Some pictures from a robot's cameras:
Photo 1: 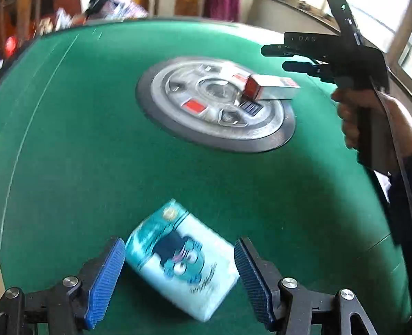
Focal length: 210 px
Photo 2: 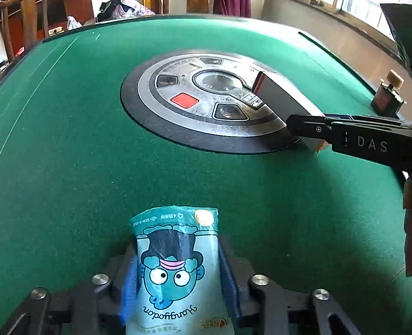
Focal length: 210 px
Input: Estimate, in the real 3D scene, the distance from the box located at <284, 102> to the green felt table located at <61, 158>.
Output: Approx. 8.2 inches
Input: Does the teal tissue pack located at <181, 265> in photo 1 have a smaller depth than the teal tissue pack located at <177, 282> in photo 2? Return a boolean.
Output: False
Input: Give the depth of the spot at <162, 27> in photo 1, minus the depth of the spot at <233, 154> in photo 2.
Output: 11.3 inches
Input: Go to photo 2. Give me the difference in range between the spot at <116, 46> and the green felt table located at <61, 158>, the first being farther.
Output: Approx. 6.5 inches
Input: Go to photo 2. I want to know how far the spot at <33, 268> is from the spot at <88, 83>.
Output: Approx. 9.2 inches
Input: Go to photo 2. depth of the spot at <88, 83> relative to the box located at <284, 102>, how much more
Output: Approx. 2.0 inches
